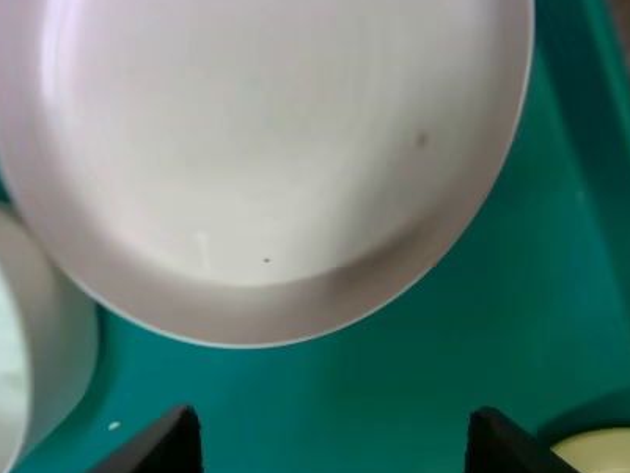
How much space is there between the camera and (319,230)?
0.181 metres

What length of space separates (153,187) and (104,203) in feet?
0.064

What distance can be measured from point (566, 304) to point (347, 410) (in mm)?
84

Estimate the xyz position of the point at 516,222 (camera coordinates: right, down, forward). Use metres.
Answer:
(0.065, -0.005, 0.163)

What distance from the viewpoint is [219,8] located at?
0.186 metres

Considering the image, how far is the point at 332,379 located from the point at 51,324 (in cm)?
10.1

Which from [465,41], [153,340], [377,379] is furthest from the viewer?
[153,340]

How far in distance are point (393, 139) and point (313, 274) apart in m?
0.054

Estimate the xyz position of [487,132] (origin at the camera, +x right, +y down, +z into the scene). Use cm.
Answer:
(5.2, -3.1, 15.1)

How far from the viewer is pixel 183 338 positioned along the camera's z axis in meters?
0.176

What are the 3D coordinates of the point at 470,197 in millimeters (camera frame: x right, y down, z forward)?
(46, -12, 149)

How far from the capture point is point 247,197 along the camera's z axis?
18.8 cm

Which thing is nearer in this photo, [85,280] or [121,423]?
[85,280]

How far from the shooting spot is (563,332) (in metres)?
0.162

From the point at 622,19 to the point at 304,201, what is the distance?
11.4cm

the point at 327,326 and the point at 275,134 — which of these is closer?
the point at 327,326

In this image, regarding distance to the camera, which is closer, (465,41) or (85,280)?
(465,41)

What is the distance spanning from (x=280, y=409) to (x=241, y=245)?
0.210 feet

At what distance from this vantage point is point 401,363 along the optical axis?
0.584ft

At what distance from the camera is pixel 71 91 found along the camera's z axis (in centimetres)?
20.2

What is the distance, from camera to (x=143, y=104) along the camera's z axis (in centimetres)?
19.8

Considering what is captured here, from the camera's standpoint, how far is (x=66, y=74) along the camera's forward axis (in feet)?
0.663

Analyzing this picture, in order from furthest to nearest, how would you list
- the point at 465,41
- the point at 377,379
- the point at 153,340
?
the point at 153,340
the point at 377,379
the point at 465,41
